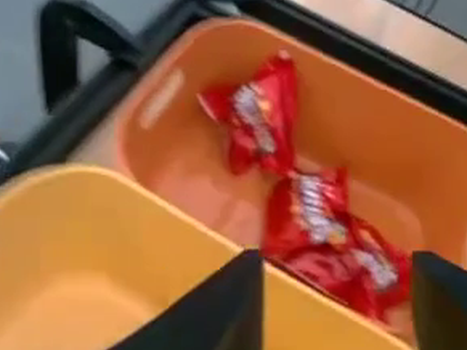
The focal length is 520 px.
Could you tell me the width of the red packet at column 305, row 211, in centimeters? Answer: 4.9 cm
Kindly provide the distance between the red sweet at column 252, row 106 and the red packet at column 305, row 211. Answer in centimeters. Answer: 7.3 cm
